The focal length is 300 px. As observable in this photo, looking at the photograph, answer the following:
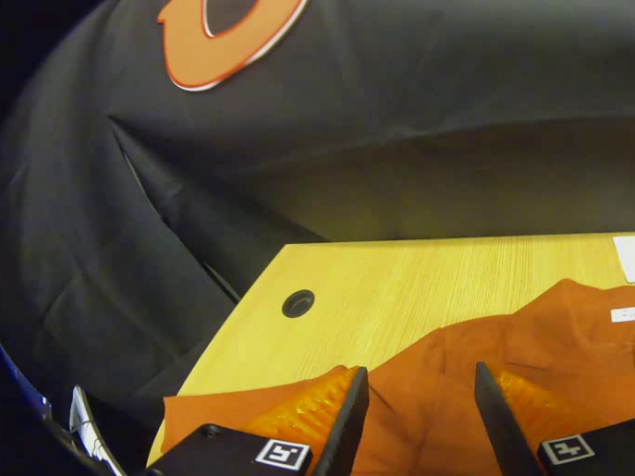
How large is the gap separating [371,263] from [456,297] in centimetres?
14.6

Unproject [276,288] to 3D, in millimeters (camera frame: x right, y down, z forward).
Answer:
(-71, 93, 488)

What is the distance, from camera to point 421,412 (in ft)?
0.68

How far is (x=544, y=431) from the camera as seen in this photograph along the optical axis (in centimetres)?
5.7

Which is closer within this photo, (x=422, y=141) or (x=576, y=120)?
(x=576, y=120)

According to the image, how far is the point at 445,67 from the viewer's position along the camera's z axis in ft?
0.71

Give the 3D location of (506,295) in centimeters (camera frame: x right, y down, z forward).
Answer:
(19.9, 7.1, 26.6)

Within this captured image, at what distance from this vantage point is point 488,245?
1.109ft

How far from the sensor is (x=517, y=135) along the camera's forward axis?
0.23 metres

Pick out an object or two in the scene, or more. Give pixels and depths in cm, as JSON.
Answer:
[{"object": "pale wood-grain tabletop", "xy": [416, 280], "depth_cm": 35.0}, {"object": "rust-orange long-sleeved button shirt", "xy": [582, 372], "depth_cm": 14.2}]

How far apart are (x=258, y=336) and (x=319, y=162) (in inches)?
11.23

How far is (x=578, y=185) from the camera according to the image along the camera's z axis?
22.5cm

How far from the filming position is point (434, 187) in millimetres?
329

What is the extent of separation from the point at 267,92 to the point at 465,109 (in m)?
0.23

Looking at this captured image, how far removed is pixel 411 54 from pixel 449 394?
1.183 ft

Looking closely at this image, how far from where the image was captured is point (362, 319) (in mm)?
341

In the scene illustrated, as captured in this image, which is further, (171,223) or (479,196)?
(171,223)

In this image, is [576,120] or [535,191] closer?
[576,120]
